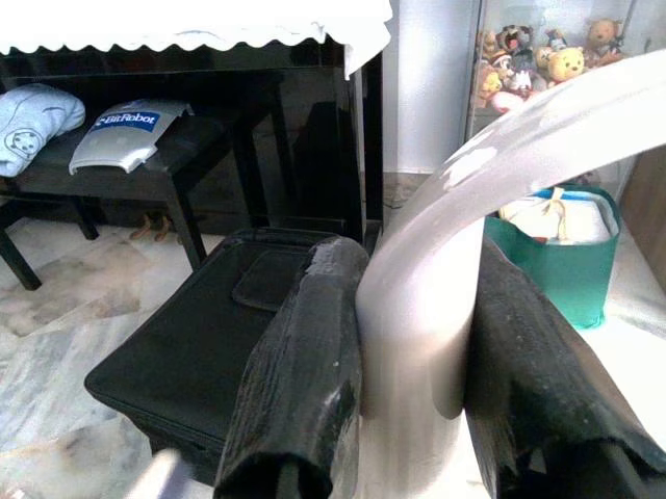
Q: Looking at this photo, what's the depth of point [616, 35]? I need it in inches.
A: 39.3
Q: distance camera point [600, 194]
I need it in inches.
A: 37.5
Q: Tell me the distance from the camera to point [568, 241]. I need it in inches.
A: 33.0
Q: Is point [198, 30] less than 40 inches away from where the picture was taken?
A: yes
